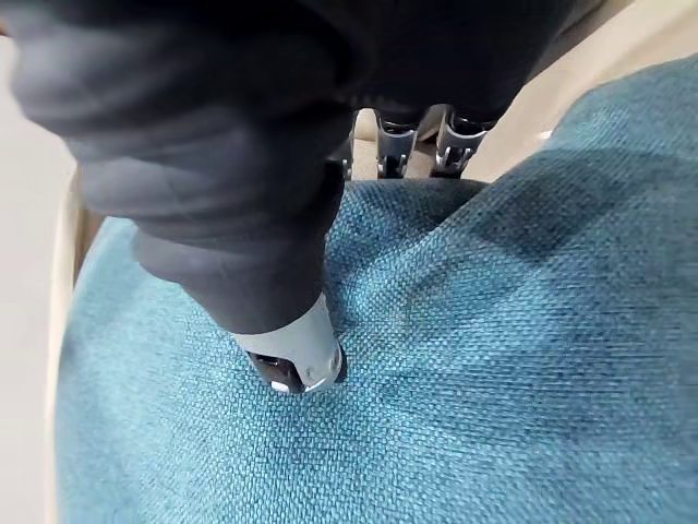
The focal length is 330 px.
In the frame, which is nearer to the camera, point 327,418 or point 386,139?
point 327,418

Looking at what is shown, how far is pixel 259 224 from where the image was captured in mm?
59

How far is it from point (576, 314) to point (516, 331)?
0.020 metres

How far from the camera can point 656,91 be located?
0.117 meters

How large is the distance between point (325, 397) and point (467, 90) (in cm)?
9.8

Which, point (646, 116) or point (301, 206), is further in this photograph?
point (646, 116)

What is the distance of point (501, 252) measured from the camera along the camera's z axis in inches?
4.45

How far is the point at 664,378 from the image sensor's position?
96 mm

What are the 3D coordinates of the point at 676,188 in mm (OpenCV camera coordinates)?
(113, -29, 109)

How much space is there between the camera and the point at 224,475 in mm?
118

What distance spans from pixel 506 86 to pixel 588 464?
10.6cm

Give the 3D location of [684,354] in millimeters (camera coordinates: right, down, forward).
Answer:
(102, 24, 96)

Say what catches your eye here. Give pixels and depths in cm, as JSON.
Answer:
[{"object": "blue cushion", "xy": [502, 361], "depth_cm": 10.4}]

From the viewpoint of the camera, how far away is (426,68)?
6.5 centimetres

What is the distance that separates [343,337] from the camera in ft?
0.379

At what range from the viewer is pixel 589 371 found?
101 mm

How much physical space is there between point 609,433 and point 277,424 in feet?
0.338

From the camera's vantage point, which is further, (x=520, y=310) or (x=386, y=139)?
(x=386, y=139)
